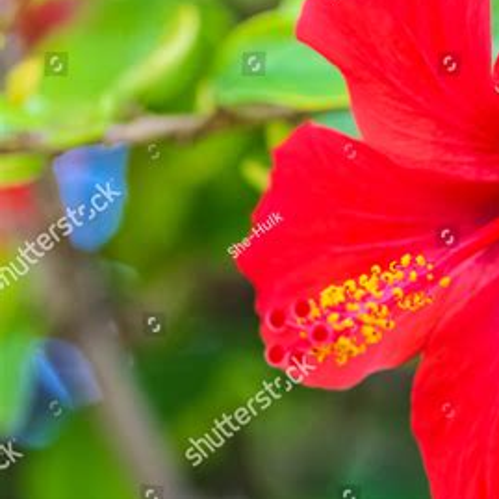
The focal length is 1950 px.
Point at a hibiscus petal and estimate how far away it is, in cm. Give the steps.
Pixel: (349, 240)
Edge pixels: (264, 318), (446, 177)
Span in pixels = sqrt((446 - 264)**2 + (318 - 177)**2) = 230 px
Physical span ~ 4.5 cm
Depth = focal length * physical span / span in pixels = 1950 * 4.5 / 230 = 38.2 cm
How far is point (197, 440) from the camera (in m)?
0.51
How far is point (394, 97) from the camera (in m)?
0.37
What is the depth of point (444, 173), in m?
0.38
